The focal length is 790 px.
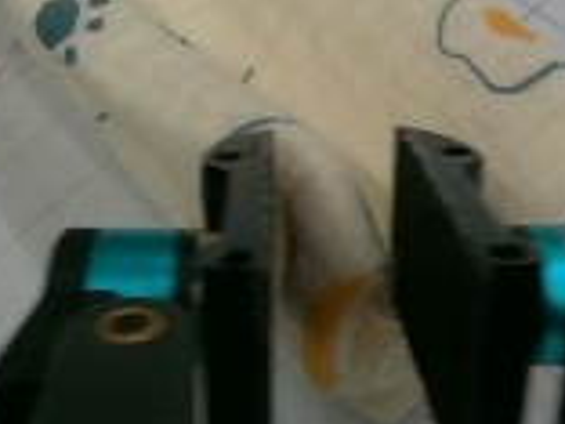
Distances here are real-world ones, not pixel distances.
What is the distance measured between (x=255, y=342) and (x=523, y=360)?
0.084 feet

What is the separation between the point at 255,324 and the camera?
0.240ft

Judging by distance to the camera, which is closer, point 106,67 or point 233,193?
point 233,193

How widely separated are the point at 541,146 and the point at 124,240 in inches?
2.17

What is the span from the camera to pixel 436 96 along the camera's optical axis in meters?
0.118

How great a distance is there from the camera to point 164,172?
13.2 centimetres

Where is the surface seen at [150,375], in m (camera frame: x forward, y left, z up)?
(0.062, 0.010, -0.013)

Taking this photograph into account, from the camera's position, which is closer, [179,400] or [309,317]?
[179,400]

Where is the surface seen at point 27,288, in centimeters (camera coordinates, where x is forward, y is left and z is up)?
(15.4, 5.0, -1.5)

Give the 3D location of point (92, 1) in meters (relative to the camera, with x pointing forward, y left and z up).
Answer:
(0.145, 0.036, 0.039)

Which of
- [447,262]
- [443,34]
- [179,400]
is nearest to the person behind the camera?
[179,400]

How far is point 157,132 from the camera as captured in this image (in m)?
0.127

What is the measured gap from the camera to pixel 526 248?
7.5 cm

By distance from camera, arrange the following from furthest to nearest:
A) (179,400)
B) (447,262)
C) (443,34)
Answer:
(443,34) → (447,262) → (179,400)

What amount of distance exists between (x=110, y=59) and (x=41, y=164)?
0.139 ft

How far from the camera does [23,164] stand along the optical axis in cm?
16.9

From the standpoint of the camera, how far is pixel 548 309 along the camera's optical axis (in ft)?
0.247

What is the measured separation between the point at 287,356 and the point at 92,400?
0.247 ft

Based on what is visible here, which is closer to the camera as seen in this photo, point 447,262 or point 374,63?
point 447,262

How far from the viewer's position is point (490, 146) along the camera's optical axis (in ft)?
0.355

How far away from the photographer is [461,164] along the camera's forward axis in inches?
3.57

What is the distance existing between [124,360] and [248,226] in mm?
20

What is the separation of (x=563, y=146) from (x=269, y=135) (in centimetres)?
3.8
